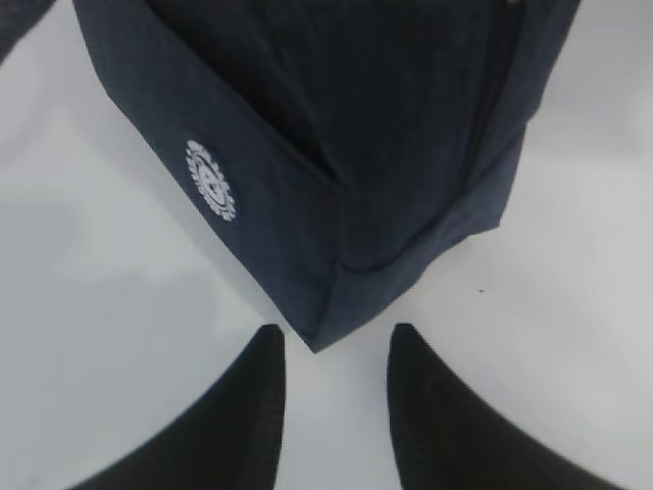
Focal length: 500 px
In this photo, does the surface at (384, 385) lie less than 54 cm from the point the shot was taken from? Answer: yes
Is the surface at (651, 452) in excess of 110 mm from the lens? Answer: yes
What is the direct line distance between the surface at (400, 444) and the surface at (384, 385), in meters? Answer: It's about 0.152 m.
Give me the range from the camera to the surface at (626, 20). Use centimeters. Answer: 32.4 cm or so.
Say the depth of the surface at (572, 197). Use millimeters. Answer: Maybe 281 mm.
